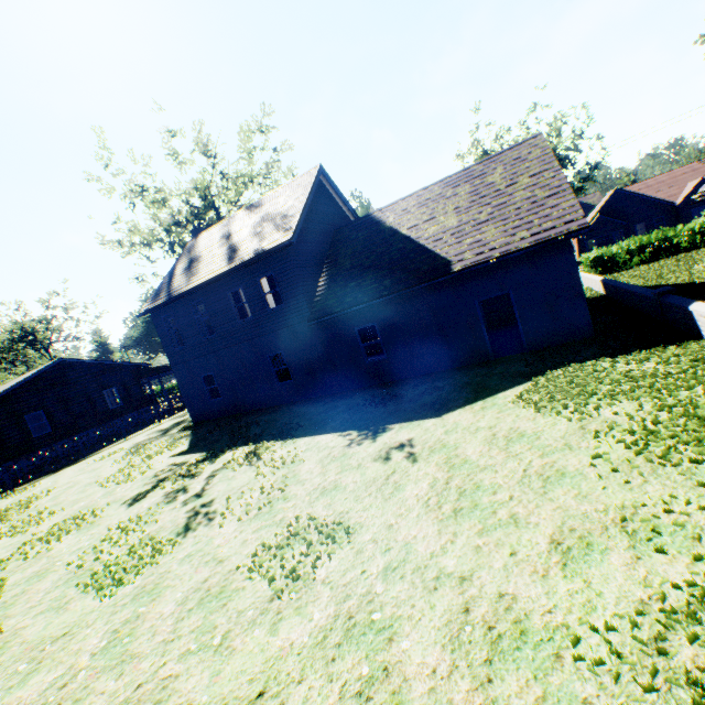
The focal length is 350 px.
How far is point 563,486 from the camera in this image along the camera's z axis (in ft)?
16.0

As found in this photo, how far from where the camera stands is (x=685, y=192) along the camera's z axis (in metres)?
42.5

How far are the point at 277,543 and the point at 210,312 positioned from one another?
14.8m

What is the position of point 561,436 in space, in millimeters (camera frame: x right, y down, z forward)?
(3653, 1475, 6168)

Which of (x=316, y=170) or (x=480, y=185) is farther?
(x=316, y=170)

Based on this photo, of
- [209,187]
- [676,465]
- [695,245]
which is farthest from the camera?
[209,187]

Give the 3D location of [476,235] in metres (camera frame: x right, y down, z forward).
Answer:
(4.55, -4.30, 12.93)

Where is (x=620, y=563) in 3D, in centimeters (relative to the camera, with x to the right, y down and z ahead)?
(267, 210, 351)

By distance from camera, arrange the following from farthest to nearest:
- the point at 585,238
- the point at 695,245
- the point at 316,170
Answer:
the point at 585,238 > the point at 695,245 > the point at 316,170

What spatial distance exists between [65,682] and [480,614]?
16.7 feet

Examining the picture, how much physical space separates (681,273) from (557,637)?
20716 millimetres

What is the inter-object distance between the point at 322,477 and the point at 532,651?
5.21 meters

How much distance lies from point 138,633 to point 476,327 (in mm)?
11881

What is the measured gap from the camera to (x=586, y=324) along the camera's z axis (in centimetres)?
1134

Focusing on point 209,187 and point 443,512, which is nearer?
point 443,512

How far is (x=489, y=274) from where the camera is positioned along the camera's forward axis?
12.2 m

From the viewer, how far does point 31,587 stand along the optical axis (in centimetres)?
707

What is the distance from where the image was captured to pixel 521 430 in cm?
688

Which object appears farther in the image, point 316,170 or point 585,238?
point 585,238

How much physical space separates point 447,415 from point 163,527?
7.07m

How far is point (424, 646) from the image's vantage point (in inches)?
131

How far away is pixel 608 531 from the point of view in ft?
12.9

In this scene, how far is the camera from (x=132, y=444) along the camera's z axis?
20.3m
